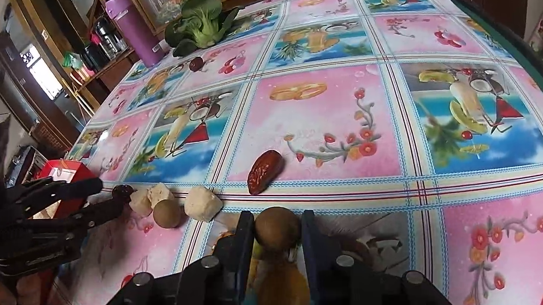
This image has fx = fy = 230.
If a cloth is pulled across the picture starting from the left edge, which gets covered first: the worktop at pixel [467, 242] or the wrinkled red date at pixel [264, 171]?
The wrinkled red date.
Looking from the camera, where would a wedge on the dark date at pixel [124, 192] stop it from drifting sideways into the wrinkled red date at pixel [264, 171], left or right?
Right.
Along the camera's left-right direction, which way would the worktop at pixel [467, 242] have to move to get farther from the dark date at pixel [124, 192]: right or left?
Right.
